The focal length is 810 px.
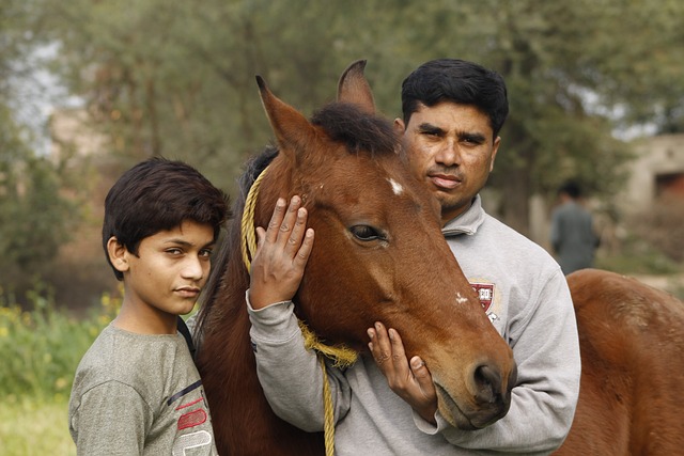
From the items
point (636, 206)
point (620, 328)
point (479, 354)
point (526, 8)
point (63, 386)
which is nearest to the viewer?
point (479, 354)

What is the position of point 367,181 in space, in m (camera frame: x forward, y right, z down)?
(2.29, 0.07, -0.13)

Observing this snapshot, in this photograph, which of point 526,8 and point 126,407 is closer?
point 126,407

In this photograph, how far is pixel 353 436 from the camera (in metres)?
2.47

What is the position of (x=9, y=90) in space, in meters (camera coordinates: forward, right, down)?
(17.89, -7.33, -3.03)

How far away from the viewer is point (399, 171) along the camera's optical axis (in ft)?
7.72

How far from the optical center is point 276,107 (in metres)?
2.34

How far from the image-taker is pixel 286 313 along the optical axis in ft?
7.48

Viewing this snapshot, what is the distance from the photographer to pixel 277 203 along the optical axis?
232cm

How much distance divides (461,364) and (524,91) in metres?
16.7

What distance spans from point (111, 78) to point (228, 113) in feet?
9.87

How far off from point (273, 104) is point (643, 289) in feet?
6.24

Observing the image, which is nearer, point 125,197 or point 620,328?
point 125,197

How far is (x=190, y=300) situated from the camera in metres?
2.41

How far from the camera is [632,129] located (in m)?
25.4

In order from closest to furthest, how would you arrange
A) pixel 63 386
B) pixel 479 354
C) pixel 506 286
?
pixel 479 354 < pixel 506 286 < pixel 63 386

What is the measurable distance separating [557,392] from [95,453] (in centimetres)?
130

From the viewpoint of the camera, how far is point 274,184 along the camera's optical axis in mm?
2453

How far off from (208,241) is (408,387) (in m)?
0.76

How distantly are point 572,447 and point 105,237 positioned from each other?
5.93ft

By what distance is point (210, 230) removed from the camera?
8.13 feet

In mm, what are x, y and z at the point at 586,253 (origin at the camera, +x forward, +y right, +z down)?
(11164, 3355, 352)

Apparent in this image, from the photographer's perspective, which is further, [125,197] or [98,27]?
[98,27]
